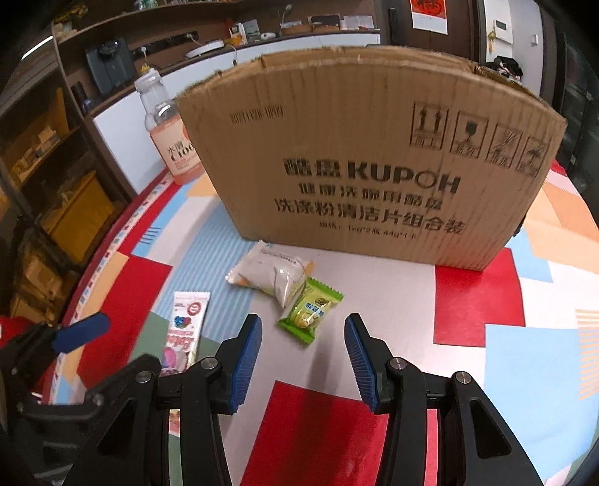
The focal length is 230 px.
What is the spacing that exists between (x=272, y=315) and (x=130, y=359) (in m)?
0.156

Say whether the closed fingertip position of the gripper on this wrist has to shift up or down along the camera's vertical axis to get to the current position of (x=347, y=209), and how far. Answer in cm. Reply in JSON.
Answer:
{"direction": "up", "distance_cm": 6.8}

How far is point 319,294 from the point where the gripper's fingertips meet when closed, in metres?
0.040

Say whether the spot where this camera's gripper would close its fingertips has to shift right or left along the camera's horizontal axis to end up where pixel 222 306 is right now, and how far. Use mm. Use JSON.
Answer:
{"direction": "left", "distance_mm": 70}

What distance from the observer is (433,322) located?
14.7 centimetres

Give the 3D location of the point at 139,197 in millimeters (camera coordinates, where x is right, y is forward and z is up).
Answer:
(-305, 340, 112)

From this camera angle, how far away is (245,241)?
223mm

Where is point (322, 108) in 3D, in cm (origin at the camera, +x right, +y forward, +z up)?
(0.9, 9.3, 7.1)

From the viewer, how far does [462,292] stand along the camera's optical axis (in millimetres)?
155

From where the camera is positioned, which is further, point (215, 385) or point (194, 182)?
point (194, 182)

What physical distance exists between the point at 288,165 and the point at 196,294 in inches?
5.28

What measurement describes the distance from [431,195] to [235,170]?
12.6 centimetres

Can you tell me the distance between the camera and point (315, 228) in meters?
0.176

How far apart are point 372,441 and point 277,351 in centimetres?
9.4

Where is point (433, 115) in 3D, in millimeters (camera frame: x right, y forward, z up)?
(59, 77, 64)

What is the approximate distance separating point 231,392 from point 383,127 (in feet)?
0.419

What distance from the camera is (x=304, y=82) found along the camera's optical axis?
0.084 m

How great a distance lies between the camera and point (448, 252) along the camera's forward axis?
0.502 feet

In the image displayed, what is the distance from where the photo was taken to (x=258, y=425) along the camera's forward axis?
0.125 meters

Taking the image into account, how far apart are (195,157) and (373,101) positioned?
1.034 feet

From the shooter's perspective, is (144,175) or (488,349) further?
(144,175)

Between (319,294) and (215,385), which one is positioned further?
(319,294)

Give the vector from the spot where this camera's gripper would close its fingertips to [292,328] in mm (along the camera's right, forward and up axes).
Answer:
(-9, 27, -13)

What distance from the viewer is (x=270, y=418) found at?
0.128 meters

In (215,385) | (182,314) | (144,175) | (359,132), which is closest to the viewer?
(215,385)

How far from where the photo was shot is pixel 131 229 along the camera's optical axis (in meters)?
0.283

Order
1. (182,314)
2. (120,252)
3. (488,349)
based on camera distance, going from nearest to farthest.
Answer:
1. (488,349)
2. (182,314)
3. (120,252)
